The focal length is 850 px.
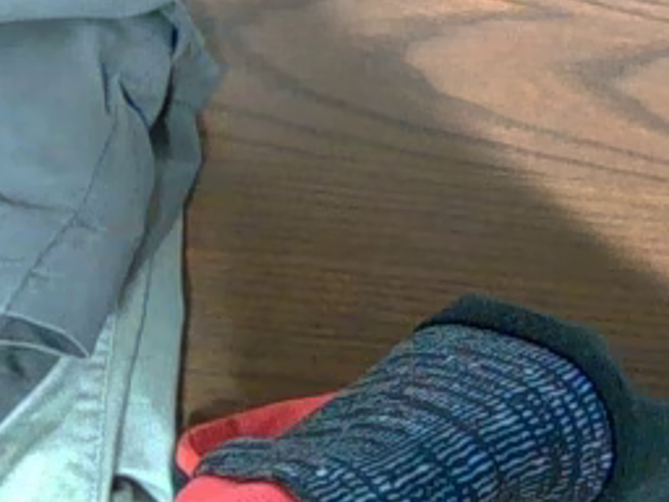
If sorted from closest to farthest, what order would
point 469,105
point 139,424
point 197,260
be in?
point 139,424, point 197,260, point 469,105

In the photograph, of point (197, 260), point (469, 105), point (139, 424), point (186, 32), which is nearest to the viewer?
point (139, 424)

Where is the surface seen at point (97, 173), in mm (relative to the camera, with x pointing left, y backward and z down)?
(86, -321, -28)

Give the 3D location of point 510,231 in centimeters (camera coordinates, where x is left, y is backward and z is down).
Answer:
(-8.8, -41.6, -1.0)

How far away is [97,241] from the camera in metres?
0.310

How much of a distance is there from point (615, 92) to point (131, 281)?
27.0 centimetres

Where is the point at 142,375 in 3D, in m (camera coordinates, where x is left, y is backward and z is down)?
(0.076, -0.347, 0.050)

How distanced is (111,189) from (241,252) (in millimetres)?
88

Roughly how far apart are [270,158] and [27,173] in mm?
127

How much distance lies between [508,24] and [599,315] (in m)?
0.164

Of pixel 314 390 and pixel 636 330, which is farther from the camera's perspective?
pixel 636 330

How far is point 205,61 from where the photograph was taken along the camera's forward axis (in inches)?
15.01

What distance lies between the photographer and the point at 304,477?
0.089 meters

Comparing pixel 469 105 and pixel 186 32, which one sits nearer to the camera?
pixel 186 32

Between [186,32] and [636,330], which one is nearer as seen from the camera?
[186,32]

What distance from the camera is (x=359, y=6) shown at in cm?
44.7

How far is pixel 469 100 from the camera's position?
43.7 cm

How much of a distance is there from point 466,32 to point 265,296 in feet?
0.590

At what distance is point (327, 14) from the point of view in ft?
1.454

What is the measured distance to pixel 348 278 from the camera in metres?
0.398

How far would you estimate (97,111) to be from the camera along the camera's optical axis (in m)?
0.327

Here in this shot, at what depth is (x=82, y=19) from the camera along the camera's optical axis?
34.4 centimetres

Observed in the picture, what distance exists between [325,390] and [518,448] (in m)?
0.275
